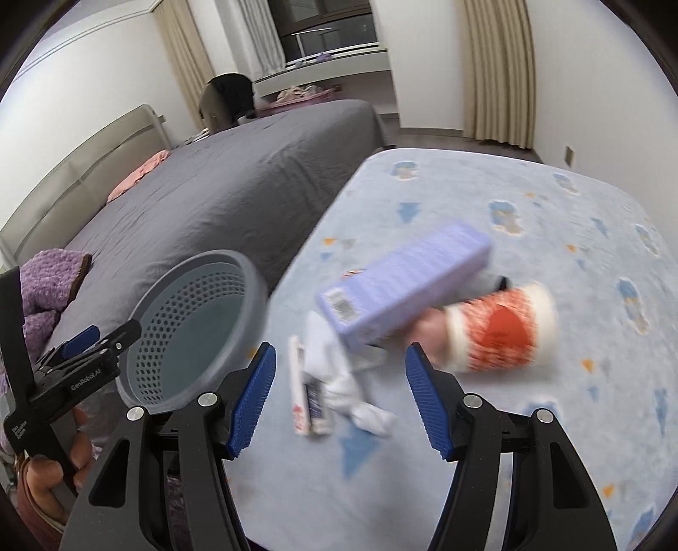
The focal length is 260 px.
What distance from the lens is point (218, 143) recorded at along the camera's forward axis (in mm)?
1060

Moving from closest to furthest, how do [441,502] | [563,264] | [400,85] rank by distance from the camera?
1. [441,502]
2. [563,264]
3. [400,85]

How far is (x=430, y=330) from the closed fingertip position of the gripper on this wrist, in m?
0.089

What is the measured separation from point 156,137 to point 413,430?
8.989 feet

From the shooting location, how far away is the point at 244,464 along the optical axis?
0.177m

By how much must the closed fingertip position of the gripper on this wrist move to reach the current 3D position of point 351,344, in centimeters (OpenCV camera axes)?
(0.7, 0.2, 5.2)

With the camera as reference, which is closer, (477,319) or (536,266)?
(477,319)

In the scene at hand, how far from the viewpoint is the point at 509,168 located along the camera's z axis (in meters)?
0.398

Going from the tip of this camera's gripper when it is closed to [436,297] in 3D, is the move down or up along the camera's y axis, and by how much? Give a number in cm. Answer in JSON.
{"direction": "up", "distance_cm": 3.0}

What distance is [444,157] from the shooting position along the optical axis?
0.458 meters

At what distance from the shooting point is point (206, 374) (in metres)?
0.219

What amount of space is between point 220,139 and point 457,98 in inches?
64.25

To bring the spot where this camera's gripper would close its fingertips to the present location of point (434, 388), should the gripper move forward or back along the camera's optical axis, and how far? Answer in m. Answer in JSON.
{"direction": "back", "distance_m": 0.046}

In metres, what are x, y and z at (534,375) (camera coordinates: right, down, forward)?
(0.171, 0.075, 0.173)

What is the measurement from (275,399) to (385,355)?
10.7 centimetres

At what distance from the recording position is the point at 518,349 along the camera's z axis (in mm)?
149

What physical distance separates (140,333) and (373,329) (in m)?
0.200

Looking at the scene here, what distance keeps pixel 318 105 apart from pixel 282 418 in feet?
4.354

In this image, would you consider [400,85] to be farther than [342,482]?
Yes

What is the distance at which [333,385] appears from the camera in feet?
0.601

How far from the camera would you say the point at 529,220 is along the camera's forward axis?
0.295 m

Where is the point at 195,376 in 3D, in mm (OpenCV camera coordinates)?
(-282, 169, 432)

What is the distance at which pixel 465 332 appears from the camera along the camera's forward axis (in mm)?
166

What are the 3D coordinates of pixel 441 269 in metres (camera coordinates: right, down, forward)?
(0.076, -0.015, 0.185)

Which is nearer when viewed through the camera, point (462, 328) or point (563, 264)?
point (462, 328)

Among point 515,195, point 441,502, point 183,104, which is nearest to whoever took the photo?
point 441,502

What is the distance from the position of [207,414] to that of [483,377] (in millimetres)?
206
